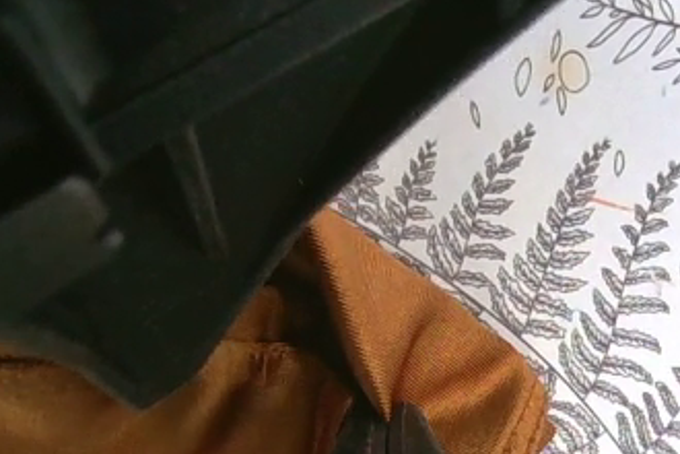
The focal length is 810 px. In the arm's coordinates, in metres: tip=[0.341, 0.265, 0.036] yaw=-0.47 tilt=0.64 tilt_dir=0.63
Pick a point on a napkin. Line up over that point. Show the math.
Napkin: pixel (448, 341)
Spot straight below the gripper: (360, 384)
Offset right in the image: about 0.015 m
Offset up in the image: about 0.011 m
Image right, in the arm's axes = (cos(yaw), sin(yaw)) = (cos(-0.47), sin(-0.47)) = (0.892, -0.453)
Image up, in the arm's axes = (-sin(yaw), cos(yaw)) = (0.453, 0.892)
Move = offset right * image right + offset up * image up = 0.015 * (0.892, -0.453) + 0.011 * (0.453, 0.892) = (0.018, 0.003) m
Target = tip + move = (0.341, 0.265) + (0.018, 0.003) = (0.359, 0.268) m
Length of the move = sqrt(0.018^2 + 0.003^2) = 0.018 m
Lined up already (within 0.02 m)? 0.018 < 0.02, so yes
